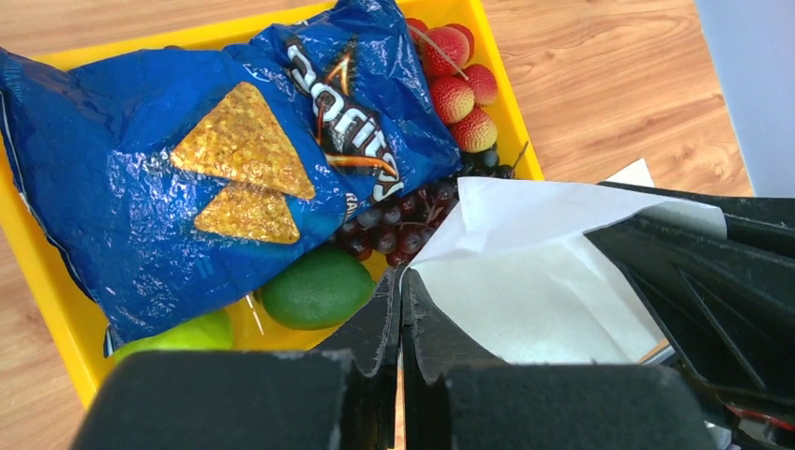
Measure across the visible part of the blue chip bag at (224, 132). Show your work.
Physical size ≈ 24.3 cm
Edges: (31, 211), (415, 55)
Size in pixels = √((415 - 31)² + (211 - 55)²) = 414 px
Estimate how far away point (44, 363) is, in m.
0.285
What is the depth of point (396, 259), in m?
0.331
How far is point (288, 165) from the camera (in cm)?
23.4
